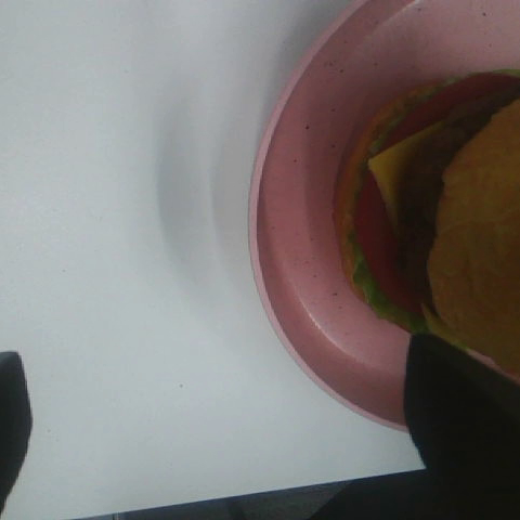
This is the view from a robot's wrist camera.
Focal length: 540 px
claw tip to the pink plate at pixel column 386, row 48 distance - 168 millimeters
